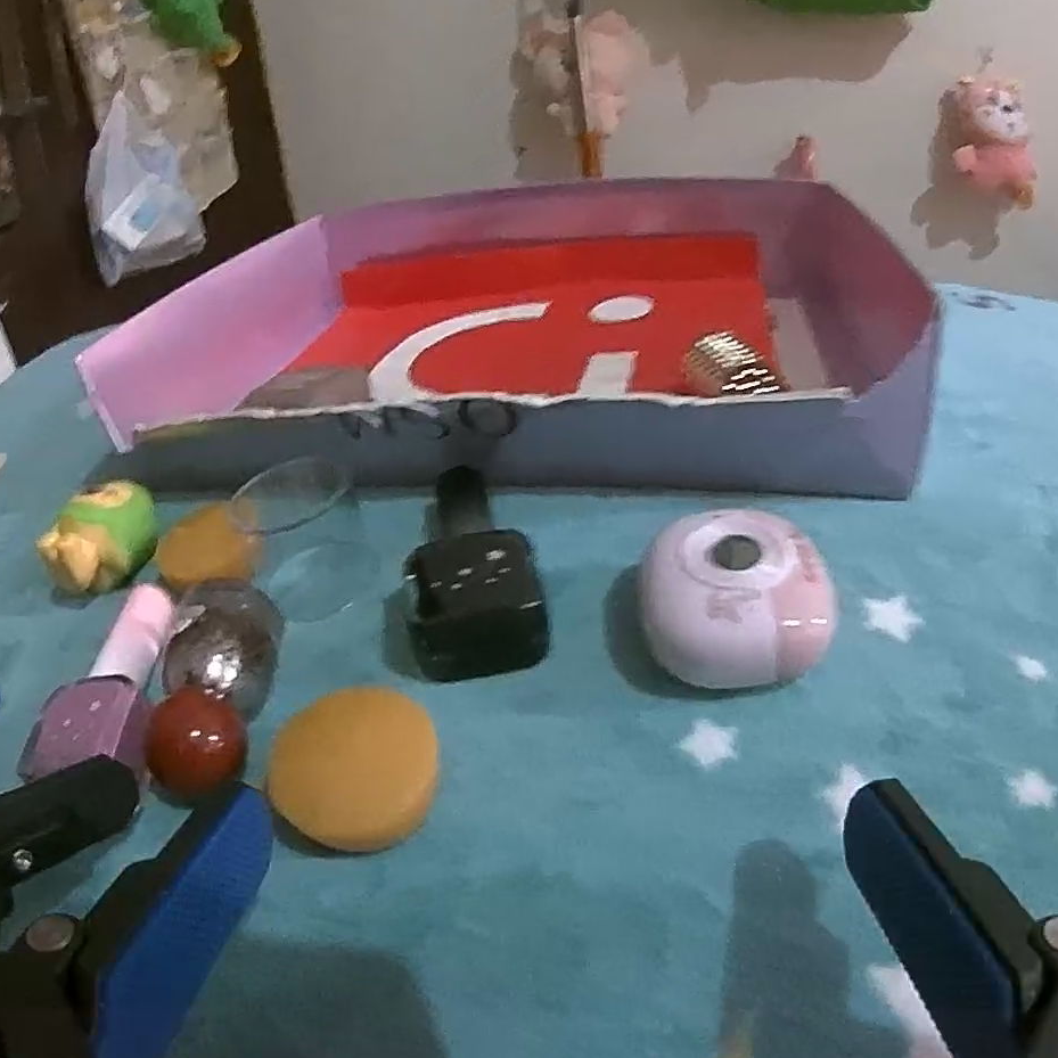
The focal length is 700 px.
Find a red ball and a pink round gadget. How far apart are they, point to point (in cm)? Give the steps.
Red ball: at (196, 729), depth ~ 14.1 cm
Pink round gadget: at (739, 605), depth ~ 14.8 cm
Gap across the image ~ 12.4 cm
Depth gap = 14.8 - 14.1 = 0.7 cm
Distance = sqrt(gap across the image**2 + depth gap**2) = sqrt(12.4**2 + 0.7**2) = 12.4 cm
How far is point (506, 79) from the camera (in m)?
1.062
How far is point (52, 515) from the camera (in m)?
0.274
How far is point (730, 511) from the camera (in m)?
0.173
